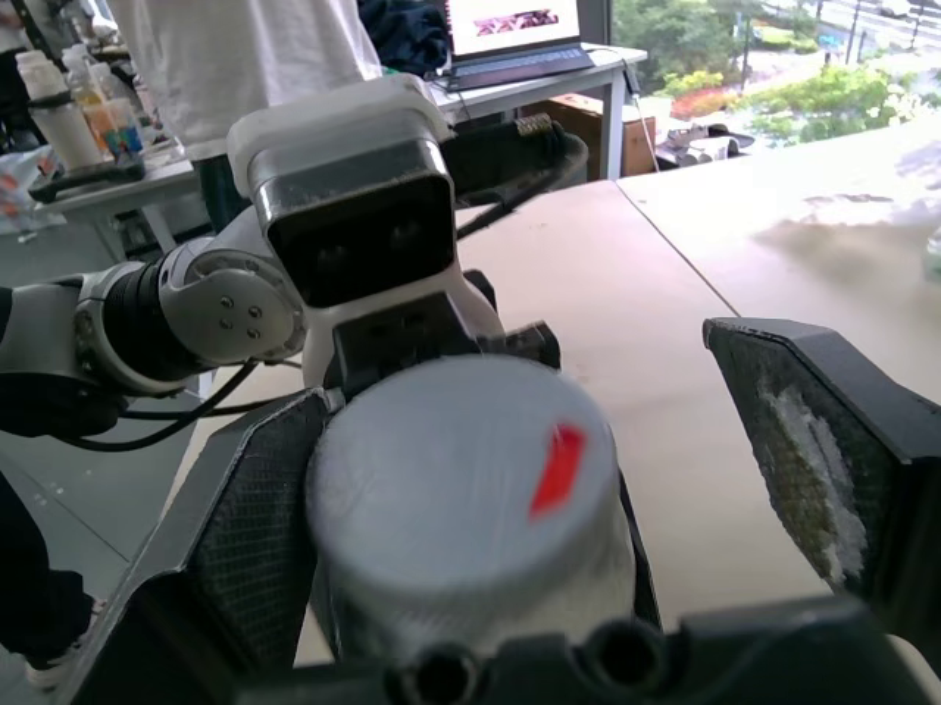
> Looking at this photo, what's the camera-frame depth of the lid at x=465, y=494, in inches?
3.2 in.
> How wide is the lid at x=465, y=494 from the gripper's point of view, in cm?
4.7 cm.
